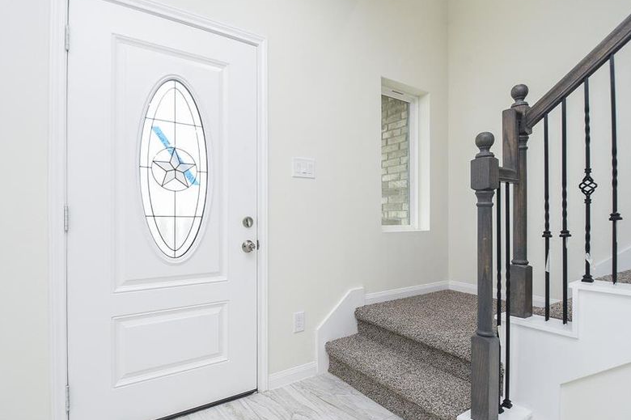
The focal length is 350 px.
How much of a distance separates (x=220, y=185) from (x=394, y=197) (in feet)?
5.44

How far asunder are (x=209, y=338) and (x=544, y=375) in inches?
62.9

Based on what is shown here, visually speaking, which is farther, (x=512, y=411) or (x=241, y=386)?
(x=241, y=386)

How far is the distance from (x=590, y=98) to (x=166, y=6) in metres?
2.69

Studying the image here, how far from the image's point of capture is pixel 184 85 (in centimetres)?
186

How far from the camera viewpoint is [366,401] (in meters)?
1.98

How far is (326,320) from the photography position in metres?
2.35

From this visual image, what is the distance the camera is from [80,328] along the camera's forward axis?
1.55 m

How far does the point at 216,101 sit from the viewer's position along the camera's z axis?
1.95m

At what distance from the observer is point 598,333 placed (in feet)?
4.54

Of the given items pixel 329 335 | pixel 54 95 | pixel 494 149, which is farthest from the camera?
pixel 494 149

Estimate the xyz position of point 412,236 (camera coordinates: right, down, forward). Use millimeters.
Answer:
(800, 225, 2947)

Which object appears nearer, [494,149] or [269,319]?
[269,319]

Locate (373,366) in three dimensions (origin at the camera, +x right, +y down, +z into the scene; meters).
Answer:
(0.33, 0.89, 1.99)

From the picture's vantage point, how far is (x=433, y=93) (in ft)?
10.3

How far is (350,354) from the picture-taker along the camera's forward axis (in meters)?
2.16

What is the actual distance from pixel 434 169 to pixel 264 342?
2067 millimetres

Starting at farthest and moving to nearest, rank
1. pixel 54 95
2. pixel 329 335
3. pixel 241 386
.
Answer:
pixel 329 335
pixel 241 386
pixel 54 95

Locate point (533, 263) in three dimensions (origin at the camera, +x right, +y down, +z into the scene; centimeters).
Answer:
(165, 41, 272)

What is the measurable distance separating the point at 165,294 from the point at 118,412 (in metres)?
0.58

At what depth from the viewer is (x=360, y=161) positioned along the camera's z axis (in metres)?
2.61

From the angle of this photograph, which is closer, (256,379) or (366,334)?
(256,379)

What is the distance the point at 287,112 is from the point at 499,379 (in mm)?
1793
